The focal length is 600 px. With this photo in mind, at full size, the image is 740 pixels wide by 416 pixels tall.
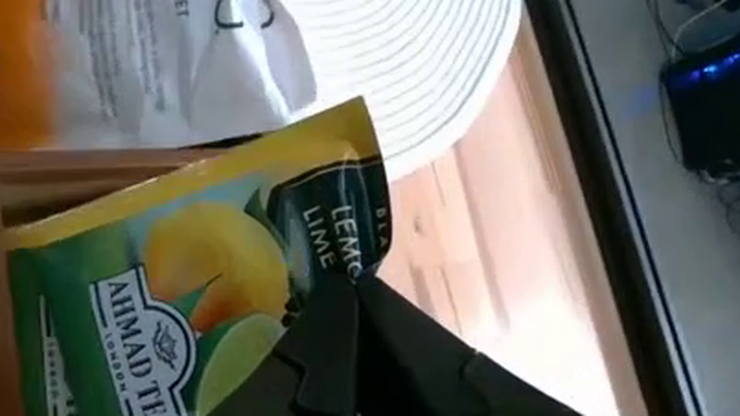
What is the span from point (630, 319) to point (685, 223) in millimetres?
2280

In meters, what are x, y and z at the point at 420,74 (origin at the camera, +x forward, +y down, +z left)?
(0.277, -0.061, -0.022)

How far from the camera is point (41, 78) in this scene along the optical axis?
135mm

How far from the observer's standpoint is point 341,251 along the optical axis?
0.372 ft

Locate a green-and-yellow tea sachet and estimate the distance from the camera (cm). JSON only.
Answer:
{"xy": [188, 308], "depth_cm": 11.3}

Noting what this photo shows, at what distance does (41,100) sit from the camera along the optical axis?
13.4cm

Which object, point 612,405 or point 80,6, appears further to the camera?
point 612,405

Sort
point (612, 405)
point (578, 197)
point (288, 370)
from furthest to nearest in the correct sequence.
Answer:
point (578, 197)
point (612, 405)
point (288, 370)

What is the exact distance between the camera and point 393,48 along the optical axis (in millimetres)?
269

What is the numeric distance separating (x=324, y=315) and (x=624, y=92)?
98.46 inches

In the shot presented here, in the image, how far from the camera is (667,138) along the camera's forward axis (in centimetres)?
246.0

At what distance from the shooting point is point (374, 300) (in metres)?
0.09

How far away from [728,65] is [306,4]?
264.4cm

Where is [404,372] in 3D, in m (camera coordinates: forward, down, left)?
(0.072, 0.020, -0.004)

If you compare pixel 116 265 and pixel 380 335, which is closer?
pixel 380 335

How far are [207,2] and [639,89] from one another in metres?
2.58

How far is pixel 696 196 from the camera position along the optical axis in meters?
2.49

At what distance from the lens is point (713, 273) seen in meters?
2.39
